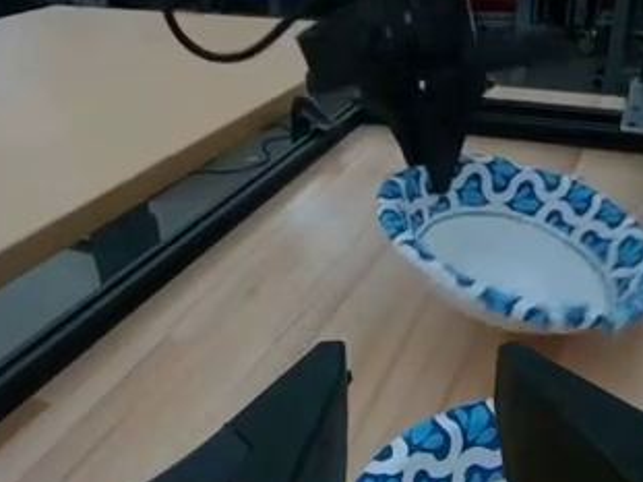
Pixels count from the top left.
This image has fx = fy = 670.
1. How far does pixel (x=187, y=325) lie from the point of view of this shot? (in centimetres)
45.5 centimetres
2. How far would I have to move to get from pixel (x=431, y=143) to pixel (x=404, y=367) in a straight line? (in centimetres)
14.5 centimetres
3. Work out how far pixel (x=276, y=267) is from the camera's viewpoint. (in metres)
0.511 metres
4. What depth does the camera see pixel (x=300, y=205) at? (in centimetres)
60.2 centimetres
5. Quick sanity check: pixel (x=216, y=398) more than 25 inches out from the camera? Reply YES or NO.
NO
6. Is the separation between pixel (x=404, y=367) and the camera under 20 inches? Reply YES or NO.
YES
